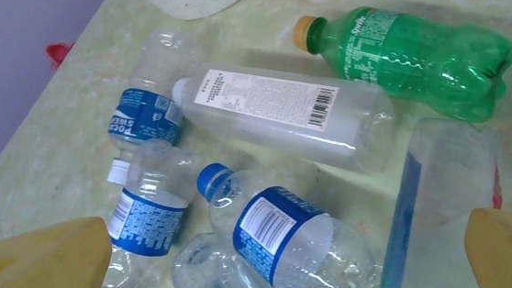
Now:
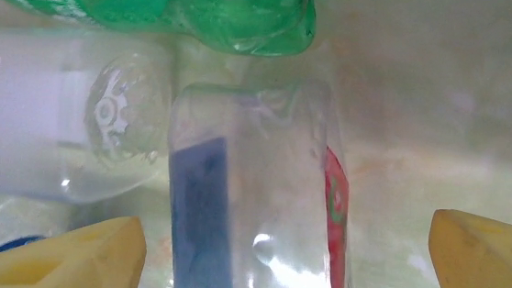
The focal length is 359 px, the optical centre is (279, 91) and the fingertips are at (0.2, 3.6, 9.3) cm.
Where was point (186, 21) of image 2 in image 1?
[430, 92]
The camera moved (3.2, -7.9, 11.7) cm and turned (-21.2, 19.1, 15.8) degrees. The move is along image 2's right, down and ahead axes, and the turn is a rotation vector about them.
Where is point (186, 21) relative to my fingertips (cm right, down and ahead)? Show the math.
In image 1: (430, 92)
Lens distortion: small
With the camera's turn undone = (430, 92) rotated by (21.2, -19.1, -15.8) degrees = (285, -68)
Disparity in x = 285 - 186 = 99 px
Pixels from centre = 285 - 279 = 6 px
Depth = (focal length * move right - pixels from centre * move ahead) / disparity = (359 * 3.2 - 6 * 11.7) / 99 = (1148.8 - 70.2) / 99 = 1078.6 / 99 = 10.9 cm
Right of the camera = (x - centre x) * depth / focal length = (186 - 279) * 10.9 / 359 = -2.8 cm
Down from the camera = (y - centre y) * depth / focal length = (21 - 91) * 10.9 / 359 = -2.1 cm
Offset = (right, down, depth) - fingertips = (-2.8, -2.1, 10.9) - (0.2, 3.6, 9.3) = (-3.0, -5.7, 1.6) cm
Between the fingers? no
